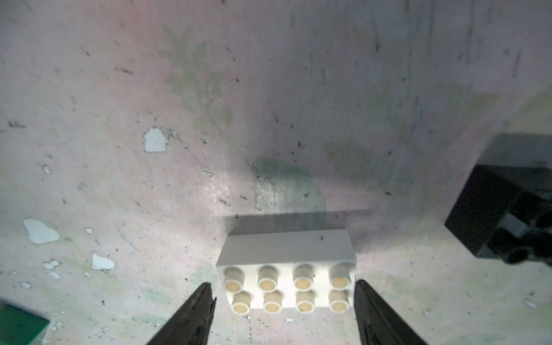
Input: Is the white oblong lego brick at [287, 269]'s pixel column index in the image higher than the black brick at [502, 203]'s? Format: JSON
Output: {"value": "no"}
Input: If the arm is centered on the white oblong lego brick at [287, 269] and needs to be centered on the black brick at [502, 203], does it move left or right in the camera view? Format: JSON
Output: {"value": "right"}
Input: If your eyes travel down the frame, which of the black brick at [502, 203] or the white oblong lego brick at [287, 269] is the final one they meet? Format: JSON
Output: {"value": "the white oblong lego brick"}
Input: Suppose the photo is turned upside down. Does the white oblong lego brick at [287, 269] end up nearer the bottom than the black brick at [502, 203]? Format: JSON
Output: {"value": "no"}
